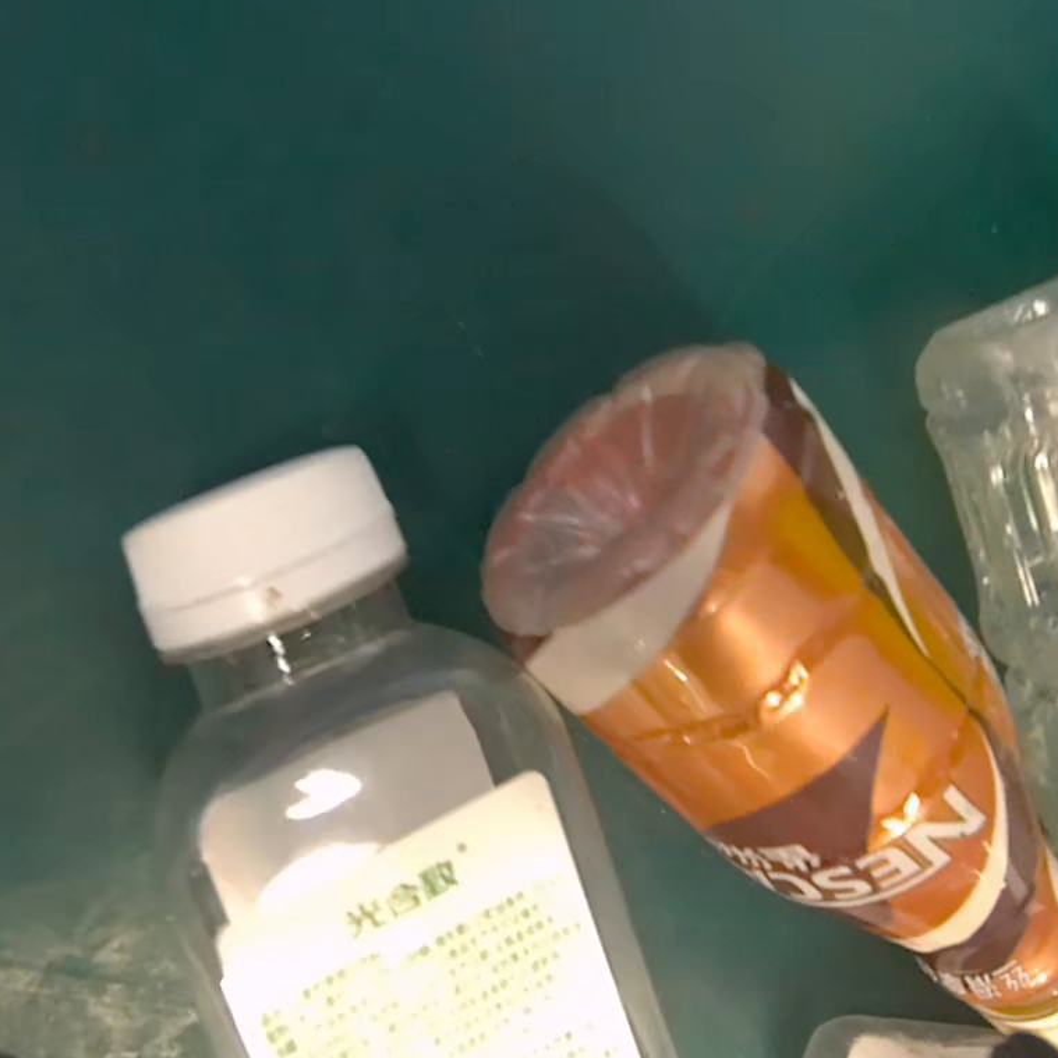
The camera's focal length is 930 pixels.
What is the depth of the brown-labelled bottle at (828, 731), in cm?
14.6
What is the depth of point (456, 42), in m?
0.175
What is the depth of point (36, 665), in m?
0.159
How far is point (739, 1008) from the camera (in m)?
0.206
